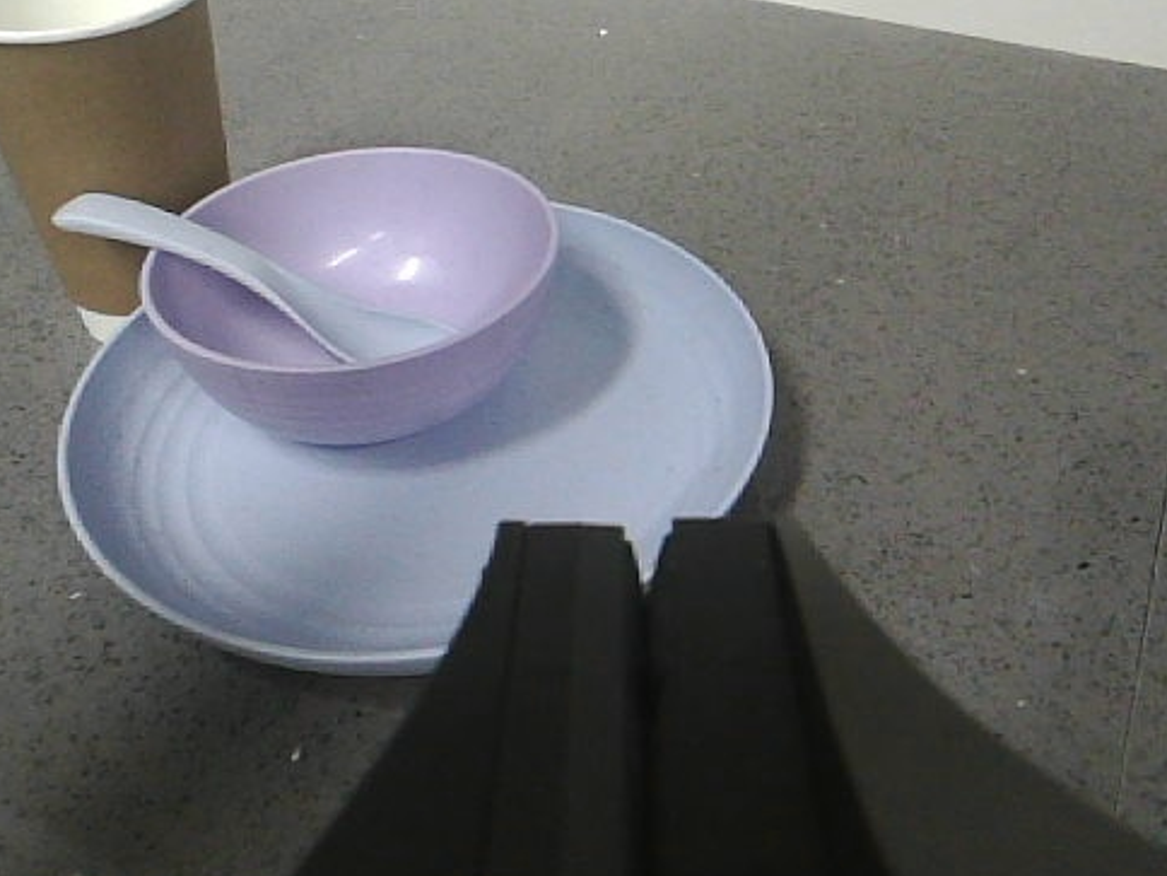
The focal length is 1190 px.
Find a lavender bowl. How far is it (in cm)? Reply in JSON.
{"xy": [355, 285], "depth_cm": 44.2}
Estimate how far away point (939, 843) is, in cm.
6.8
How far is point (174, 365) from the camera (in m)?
0.41
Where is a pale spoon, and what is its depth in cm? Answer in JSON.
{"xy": [239, 266], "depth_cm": 38.8}
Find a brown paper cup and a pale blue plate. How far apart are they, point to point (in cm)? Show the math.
Brown paper cup: at (100, 112), depth ≈ 38.4 cm
Pale blue plate: at (625, 438), depth ≈ 39.4 cm
Gap across the image ≈ 19.8 cm
Depth gap = 39.4 − 38.4 = 1.0 cm
Straight-line distance = √(gap across the image² + depth gap²) = √(19.8² + 1.0²) = 19.8 cm
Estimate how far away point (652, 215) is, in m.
0.52
